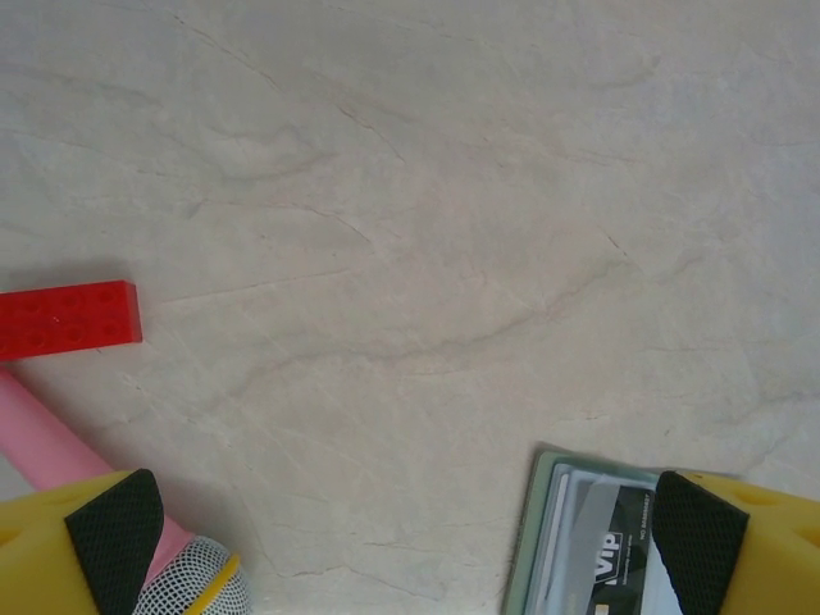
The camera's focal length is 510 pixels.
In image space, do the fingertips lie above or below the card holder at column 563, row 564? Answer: above
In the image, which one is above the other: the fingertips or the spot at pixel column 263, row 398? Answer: the spot at pixel column 263, row 398
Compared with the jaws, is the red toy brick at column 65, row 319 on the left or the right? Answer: left
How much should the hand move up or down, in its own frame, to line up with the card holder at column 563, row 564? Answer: 19.2 cm down
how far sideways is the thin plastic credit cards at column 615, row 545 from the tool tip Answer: 12.8 cm to the right
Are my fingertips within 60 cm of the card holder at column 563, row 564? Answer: yes
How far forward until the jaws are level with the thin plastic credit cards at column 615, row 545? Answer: approximately 13.9 cm
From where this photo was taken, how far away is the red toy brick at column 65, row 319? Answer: approximately 23.9 cm
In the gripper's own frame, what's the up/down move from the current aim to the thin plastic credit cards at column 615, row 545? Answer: 18.7 cm down
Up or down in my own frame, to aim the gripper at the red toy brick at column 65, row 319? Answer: down
